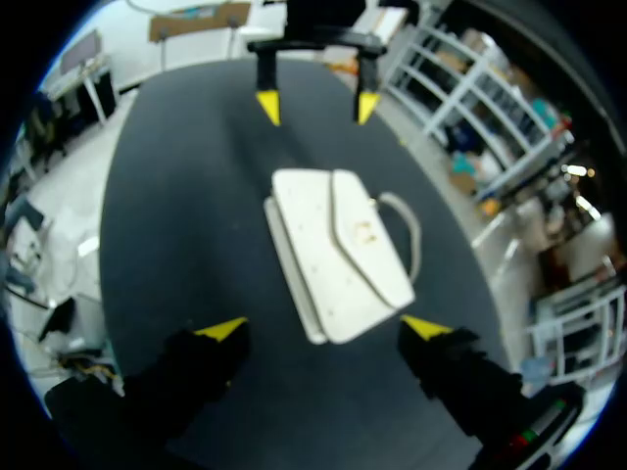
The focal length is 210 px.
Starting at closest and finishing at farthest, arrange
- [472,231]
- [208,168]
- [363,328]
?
[363,328], [208,168], [472,231]

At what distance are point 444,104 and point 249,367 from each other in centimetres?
308.6

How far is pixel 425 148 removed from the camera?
2.136 meters

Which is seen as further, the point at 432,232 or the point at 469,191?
the point at 469,191

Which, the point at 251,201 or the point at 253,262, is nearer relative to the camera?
the point at 253,262

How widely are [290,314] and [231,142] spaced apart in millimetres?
295

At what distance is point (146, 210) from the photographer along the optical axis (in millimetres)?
212

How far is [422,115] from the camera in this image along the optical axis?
92.29 inches

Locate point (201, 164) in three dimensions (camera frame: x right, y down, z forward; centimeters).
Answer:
(-19.0, -12.2, 27.0)

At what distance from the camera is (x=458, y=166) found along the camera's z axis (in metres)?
1.824

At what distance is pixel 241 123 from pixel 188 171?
151 millimetres

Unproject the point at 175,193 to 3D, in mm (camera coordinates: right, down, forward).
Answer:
(-210, -71, 238)

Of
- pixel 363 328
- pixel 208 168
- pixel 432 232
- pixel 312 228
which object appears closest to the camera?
pixel 363 328

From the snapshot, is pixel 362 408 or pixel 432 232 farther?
pixel 432 232

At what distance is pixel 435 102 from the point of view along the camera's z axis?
2475 mm

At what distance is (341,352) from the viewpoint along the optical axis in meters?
0.229

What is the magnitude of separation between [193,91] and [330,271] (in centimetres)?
54.7

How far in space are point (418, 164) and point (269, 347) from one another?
518 mm

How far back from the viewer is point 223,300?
8.26 inches

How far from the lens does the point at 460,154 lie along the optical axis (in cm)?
184.1

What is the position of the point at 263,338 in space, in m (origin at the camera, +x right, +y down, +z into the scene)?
(-0.066, 0.105, 0.207)

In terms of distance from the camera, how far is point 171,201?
231 millimetres

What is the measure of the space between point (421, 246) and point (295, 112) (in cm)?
38.8
